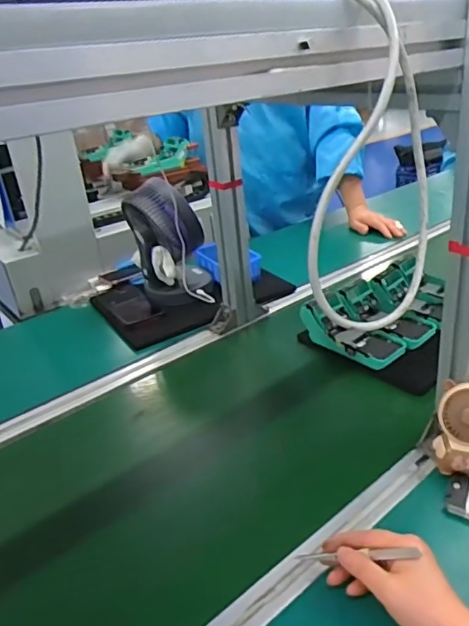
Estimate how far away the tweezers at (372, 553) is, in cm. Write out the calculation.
Edges: (299, 560), (419, 551)
Actual span parallel to the image plane ≈ 11.3 cm
Apparent span = √((419 - 299)² + (560 - 551)²) = 120 px
Focal length ≈ 530 px
Distance from the camera = focal length · actual span / apparent span = 530 · 11.3 / 120 = 49.9 cm
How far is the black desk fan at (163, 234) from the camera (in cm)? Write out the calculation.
Edges: (151, 178), (187, 304)
Actual span parallel to the image plane ≈ 24.8 cm
Apparent span = √((187 - 151)² + (304 - 178)²) = 131 px
Distance from the camera = focal length · actual span / apparent span = 530 · 24.8 / 131 = 100.3 cm
